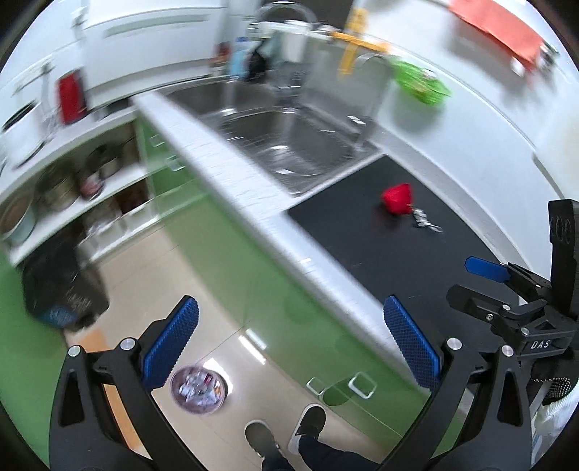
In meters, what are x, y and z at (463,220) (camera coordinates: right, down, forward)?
(0.515, -0.042, 0.510)

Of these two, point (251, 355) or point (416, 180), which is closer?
point (416, 180)

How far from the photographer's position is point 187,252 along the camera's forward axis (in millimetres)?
985

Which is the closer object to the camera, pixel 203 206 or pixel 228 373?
pixel 203 206

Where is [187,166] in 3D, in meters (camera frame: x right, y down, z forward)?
(-0.217, -0.147, 0.426)

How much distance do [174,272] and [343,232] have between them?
1030mm

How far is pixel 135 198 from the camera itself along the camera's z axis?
3.457 ft

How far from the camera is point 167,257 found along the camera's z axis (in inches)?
44.08

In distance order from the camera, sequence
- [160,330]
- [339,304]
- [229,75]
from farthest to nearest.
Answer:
[229,75]
[339,304]
[160,330]

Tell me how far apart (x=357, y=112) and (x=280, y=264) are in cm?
60.3

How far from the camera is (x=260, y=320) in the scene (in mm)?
650

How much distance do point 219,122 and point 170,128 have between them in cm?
13.6

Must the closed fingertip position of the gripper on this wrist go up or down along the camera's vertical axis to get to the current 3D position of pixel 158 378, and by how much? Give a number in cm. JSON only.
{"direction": "down", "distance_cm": 2.1}

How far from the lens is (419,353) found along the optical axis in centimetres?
6.8

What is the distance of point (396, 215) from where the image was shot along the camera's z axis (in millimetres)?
430

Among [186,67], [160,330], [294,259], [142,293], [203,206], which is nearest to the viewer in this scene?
[160,330]

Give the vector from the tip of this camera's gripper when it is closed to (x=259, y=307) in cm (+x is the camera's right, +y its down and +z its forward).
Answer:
(-8.1, 16.6, 45.4)

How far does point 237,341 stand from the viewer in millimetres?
950

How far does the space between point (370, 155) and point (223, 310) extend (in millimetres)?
933

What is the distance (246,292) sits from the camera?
23.36 inches

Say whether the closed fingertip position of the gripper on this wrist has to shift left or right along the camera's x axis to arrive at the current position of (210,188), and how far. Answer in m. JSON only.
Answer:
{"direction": "left", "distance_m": 0.146}

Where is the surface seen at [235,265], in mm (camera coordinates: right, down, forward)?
(-133, 76, 536)

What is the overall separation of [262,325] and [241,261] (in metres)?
0.30

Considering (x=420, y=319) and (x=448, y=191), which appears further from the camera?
(x=448, y=191)

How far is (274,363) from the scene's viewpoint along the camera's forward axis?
91.8cm

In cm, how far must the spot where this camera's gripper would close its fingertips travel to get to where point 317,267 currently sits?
18.7

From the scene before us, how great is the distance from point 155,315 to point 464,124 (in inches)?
57.03
